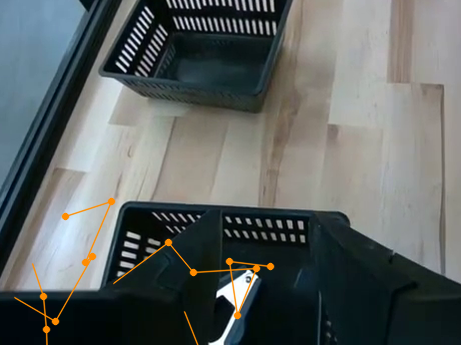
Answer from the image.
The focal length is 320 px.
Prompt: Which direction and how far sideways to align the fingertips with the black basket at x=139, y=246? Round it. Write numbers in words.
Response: eight centimetres to the left

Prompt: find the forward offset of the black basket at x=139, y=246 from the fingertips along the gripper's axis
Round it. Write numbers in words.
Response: eleven centimetres

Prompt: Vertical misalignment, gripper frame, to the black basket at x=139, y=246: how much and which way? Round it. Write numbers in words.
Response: eight centimetres down

